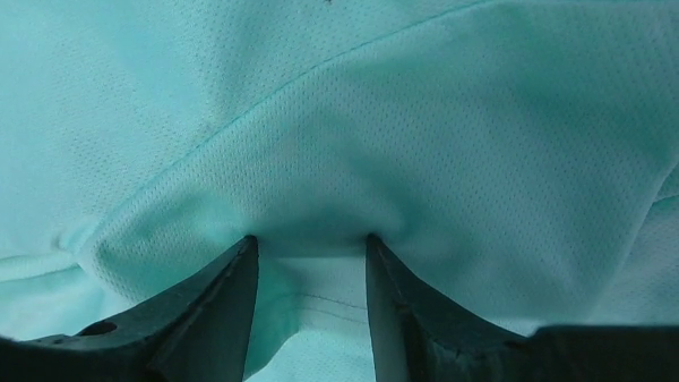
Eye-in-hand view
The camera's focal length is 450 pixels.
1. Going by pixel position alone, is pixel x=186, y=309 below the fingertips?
Yes.
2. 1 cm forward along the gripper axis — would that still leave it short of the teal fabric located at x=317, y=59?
Yes.
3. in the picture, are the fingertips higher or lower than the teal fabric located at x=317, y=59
Lower.
